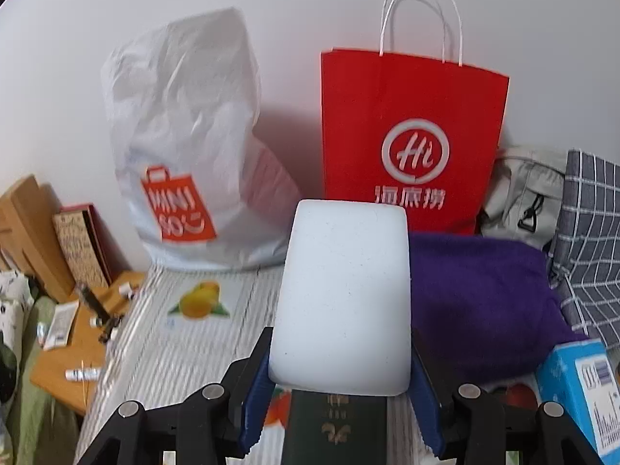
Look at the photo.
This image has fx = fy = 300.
- How far should the jaws open to grab the white sponge block at [343, 328]? Measure in metres.
- 0.048 metres
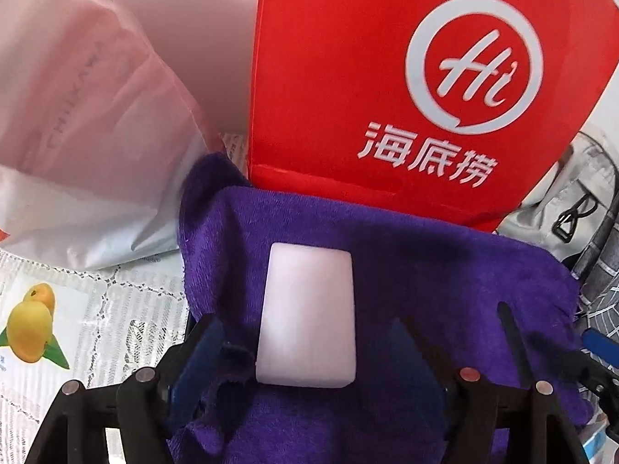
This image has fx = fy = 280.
- How far should the jaws open to grab the white foam block at [307, 318]? Measure in metres.
- 0.049 metres
